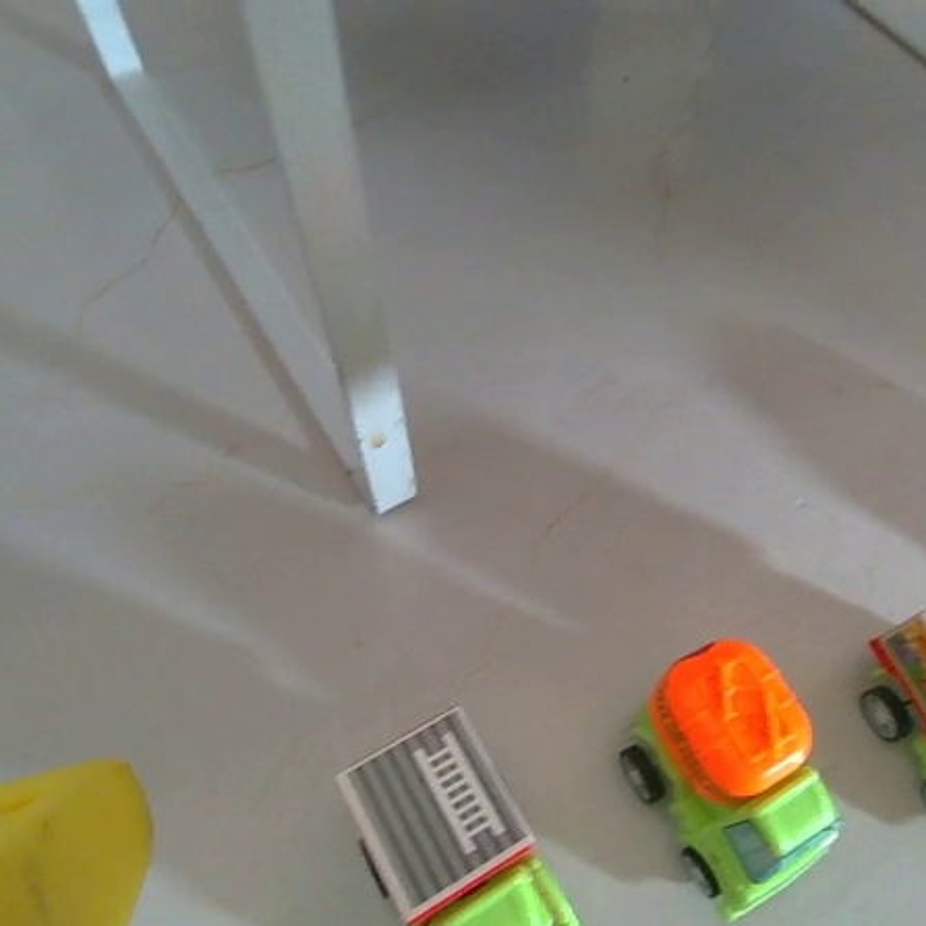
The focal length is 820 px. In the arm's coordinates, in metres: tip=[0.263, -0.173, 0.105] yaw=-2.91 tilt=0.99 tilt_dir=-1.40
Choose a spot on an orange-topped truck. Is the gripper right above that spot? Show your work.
Orange-topped truck: pixel (721, 734)
Where the gripper would land: (516, 859)
Error right in the picture ≈ 0.039 m
Error up in the picture ≈ 0.023 m
Picture right, in the arm's axes = (cos(yaw), sin(yaw)) = (cos(-2.91), sin(-2.91)) = (-0.973, -0.230)
Picture up, in the arm's axes = (-sin(yaw), cos(yaw)) = (0.230, -0.973)
Move = error right × picture right + error up × picture up = 0.039 × (-0.973, -0.230) + 0.023 × (0.230, -0.973) = (-0.033, -0.031) m
Target = tip + move = (0.263, -0.173) + (-0.033, -0.031) = (0.230, -0.204) m
Length of the move = √((-0.033)² + (-0.031)²) = 0.045 m
Lined up (within 0.02 m)? 0.045 ≥ 0.02, so no
